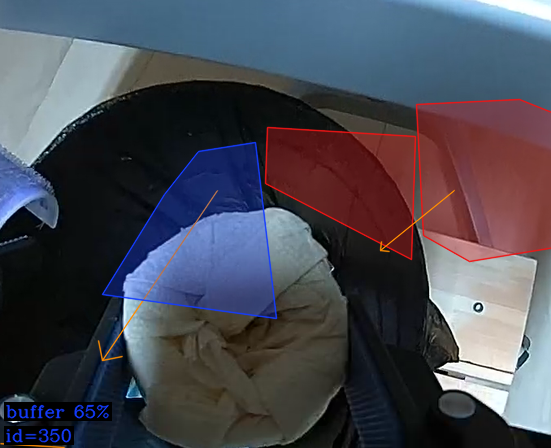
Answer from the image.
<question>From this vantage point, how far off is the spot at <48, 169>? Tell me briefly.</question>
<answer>The spot at <48, 169> sits about 26.3cm away.</answer>
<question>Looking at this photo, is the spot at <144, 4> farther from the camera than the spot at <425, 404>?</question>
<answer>Yes</answer>
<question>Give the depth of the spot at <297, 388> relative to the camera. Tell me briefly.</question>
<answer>It's about 10.1cm away.</answer>
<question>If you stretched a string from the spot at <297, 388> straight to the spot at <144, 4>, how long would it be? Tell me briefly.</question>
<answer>Around 9.2cm.</answer>
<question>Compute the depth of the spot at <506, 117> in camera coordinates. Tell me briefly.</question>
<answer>Depth: 9.6cm.</answer>
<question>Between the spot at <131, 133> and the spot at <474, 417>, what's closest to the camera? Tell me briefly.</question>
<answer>It looks like the spot at <474, 417> is nearer.</answer>
